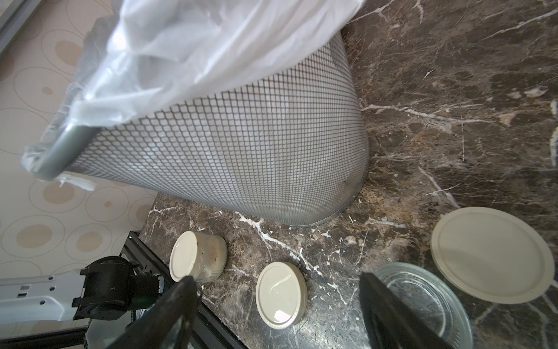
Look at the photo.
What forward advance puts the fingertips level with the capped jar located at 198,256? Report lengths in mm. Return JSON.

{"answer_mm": 171}

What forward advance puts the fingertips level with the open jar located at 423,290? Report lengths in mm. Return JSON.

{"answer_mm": 72}

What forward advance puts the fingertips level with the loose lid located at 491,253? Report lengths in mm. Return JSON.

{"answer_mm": 70}

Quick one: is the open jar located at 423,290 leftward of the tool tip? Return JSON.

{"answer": false}

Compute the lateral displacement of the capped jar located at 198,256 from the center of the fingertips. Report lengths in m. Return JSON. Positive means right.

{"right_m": -0.136}

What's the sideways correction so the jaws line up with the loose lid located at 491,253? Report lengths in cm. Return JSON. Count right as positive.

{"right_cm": 19.7}

